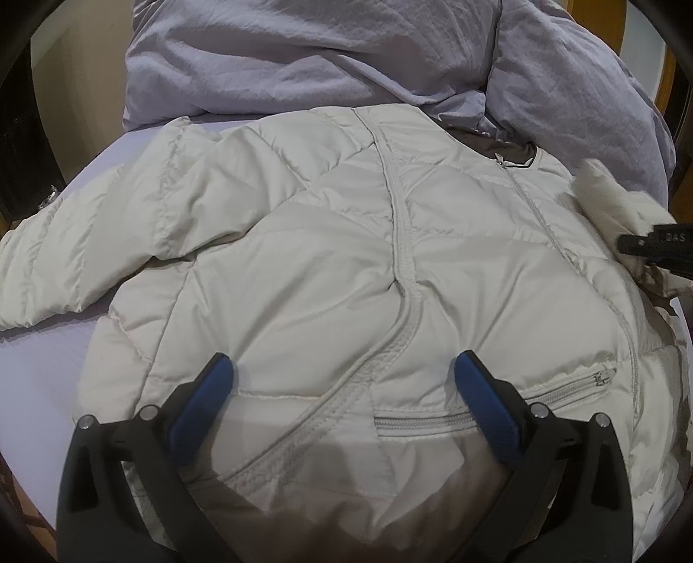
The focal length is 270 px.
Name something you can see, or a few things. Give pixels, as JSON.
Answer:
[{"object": "rumpled lavender quilt", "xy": [303, 48]}]

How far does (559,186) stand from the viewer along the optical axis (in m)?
0.253

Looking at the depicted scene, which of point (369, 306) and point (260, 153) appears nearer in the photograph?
point (369, 306)

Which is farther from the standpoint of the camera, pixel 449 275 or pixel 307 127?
pixel 307 127

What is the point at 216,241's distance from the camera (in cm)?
12.8

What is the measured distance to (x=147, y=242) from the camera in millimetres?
111

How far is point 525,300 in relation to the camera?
0.372 ft

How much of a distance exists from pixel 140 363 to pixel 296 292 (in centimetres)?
7.7

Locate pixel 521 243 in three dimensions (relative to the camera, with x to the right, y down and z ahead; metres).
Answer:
(0.115, -0.026, 0.146)

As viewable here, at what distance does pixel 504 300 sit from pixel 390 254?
6.3cm

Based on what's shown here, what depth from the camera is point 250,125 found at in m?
0.208

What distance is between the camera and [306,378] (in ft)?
0.311

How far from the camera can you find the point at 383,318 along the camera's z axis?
10.7cm

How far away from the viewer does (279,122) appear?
21.7 centimetres

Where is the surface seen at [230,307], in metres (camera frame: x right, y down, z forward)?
(-0.048, 0.010, 0.104)

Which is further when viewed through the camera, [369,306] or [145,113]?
[145,113]

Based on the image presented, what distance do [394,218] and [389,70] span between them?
0.265 meters

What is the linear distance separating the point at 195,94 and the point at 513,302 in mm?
427
